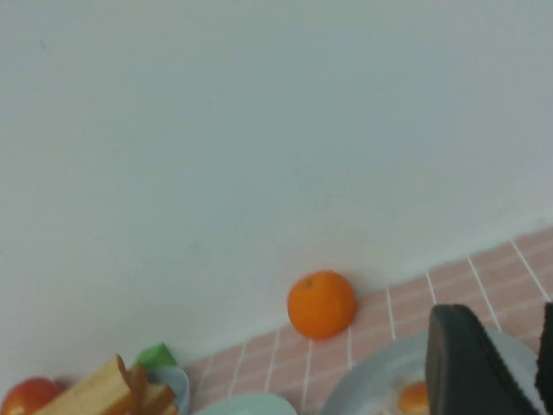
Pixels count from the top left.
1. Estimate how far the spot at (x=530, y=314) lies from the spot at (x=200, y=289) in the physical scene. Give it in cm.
approx. 37.7 cm
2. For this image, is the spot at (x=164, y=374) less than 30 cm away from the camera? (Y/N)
N
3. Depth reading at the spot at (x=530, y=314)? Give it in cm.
approx. 44.9 cm
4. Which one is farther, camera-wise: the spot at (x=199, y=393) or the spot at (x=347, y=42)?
the spot at (x=199, y=393)
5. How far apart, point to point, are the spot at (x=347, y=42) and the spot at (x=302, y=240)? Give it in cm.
approx. 22.4 cm
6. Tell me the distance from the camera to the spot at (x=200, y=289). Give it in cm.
approx. 65.4 cm
